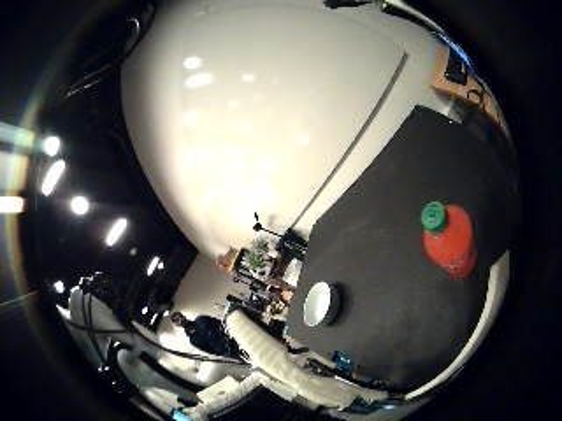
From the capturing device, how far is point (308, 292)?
67.8 cm

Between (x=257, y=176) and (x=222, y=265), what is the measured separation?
7.088ft

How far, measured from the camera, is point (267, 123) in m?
0.742

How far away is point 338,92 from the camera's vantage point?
480 millimetres

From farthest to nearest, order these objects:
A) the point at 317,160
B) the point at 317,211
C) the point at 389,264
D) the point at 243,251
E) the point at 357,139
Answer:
the point at 243,251, the point at 317,211, the point at 317,160, the point at 357,139, the point at 389,264

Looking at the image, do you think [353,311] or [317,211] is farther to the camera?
[317,211]

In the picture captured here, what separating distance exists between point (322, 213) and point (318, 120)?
729 mm

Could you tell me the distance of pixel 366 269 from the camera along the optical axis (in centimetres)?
38.5

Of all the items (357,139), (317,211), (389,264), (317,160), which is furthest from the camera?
(317,211)

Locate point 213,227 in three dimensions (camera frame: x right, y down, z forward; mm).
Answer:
(-1176, 345, 2310)

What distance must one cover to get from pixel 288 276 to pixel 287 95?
1.558 m

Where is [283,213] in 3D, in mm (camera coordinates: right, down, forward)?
(53, 47, 1304)

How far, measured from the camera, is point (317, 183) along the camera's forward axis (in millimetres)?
928

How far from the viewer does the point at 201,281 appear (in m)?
4.699

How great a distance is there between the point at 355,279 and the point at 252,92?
40.92 inches

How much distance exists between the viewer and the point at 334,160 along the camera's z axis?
760 millimetres

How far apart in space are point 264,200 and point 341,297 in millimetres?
1022

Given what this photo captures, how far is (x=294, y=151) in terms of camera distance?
821 millimetres

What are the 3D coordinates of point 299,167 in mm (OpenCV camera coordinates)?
(144, -277, 893)

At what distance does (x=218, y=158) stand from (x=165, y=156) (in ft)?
3.263

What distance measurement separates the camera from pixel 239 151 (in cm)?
96.9

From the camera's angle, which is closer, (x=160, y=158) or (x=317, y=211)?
(x=317, y=211)

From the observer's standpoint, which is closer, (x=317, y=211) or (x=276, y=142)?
(x=276, y=142)
